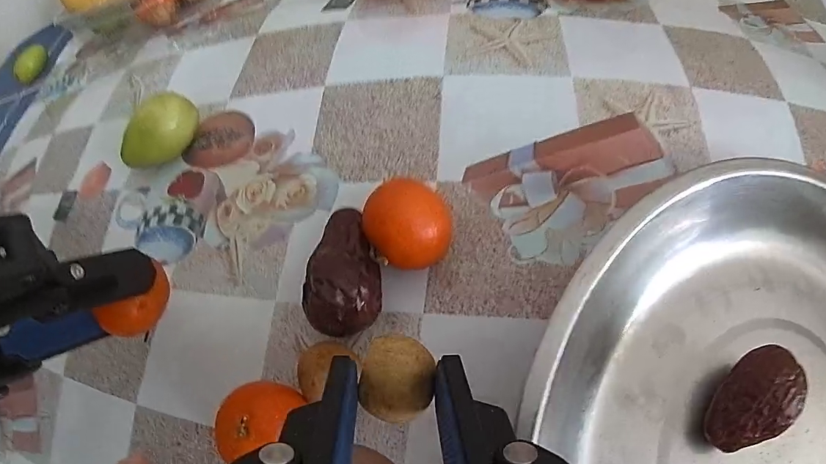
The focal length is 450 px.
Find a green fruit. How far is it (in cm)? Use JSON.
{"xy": [162, 125], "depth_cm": 22.7}
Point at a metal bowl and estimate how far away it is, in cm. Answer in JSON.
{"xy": [744, 254], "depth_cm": 15.5}
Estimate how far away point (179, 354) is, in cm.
19.9
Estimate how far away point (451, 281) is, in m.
0.187
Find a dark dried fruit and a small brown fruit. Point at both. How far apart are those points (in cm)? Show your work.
Dark dried fruit: pixel (757, 403), depth ≈ 11.2 cm
Small brown fruit: pixel (398, 366), depth ≈ 12.3 cm
Offset in the image plane ≈ 12.8 cm
Depth offset = 12.3 − 11.2 = 1.1 cm
Straight-line distance = √(offset in the image plane² + depth offset²) = √(12.8² + 1.1²) = 12.8 cm
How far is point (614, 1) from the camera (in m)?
0.236
